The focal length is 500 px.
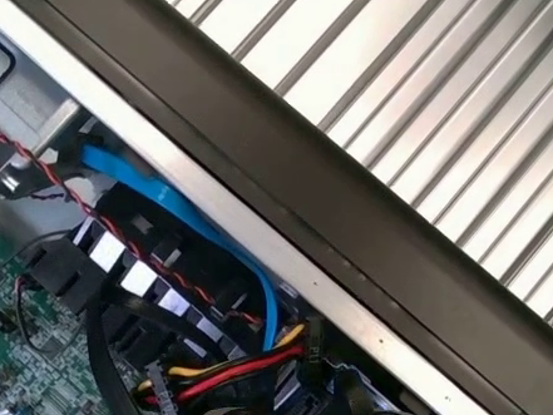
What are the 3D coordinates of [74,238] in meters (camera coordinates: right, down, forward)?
(-0.099, 0.015, 0.239)

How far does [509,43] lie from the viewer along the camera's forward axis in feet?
1.198

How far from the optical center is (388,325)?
0.161 metres

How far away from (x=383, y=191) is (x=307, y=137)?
0.104 ft

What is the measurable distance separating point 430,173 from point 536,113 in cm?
8.8

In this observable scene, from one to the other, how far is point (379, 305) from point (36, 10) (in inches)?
6.15

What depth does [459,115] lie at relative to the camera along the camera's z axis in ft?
1.173

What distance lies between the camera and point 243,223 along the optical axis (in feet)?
0.541

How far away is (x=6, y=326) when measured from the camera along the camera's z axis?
0.296m

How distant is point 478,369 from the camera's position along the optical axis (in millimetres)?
157

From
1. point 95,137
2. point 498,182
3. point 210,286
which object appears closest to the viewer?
point 95,137

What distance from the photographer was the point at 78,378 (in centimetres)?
30.1

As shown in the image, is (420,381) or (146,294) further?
(146,294)

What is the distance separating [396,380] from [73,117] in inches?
5.84

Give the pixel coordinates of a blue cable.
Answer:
(181, 213)

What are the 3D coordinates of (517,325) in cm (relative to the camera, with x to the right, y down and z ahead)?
(8.0, 3.9, 16.1)

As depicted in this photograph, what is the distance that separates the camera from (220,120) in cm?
16.9

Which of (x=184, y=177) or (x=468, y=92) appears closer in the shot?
(x=184, y=177)
